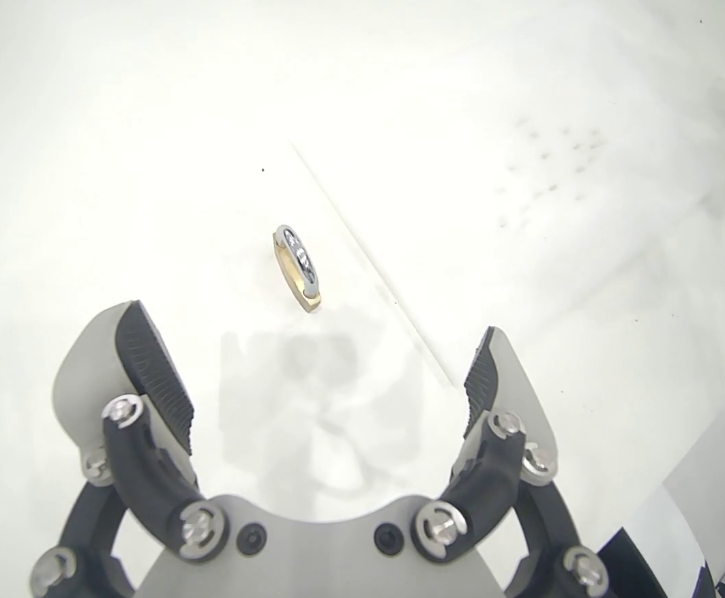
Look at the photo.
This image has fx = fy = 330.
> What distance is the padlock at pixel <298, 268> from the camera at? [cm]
It's about 17.7 centimetres away.
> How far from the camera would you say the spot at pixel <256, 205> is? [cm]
Depth: 20.7 centimetres.
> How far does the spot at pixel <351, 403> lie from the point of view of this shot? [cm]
It's about 20.4 centimetres away.
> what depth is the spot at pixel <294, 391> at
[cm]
About 19.8 centimetres.
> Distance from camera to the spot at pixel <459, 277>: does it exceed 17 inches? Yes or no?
no
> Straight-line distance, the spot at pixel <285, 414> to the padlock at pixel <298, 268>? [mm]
Straight line: 90 millimetres.
